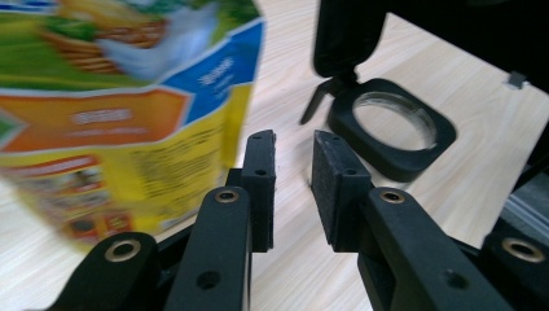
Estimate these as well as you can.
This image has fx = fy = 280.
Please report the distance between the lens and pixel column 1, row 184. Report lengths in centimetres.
20.4 centimetres.
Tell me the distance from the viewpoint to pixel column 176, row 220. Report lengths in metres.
Roughly 0.189 metres.
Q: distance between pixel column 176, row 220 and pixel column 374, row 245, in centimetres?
I'd say 14.8 centimetres.
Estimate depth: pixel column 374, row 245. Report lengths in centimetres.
It's about 7.6 centimetres away.
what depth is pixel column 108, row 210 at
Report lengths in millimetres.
I'd estimate 154 millimetres.
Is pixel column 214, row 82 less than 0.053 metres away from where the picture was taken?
Nope.
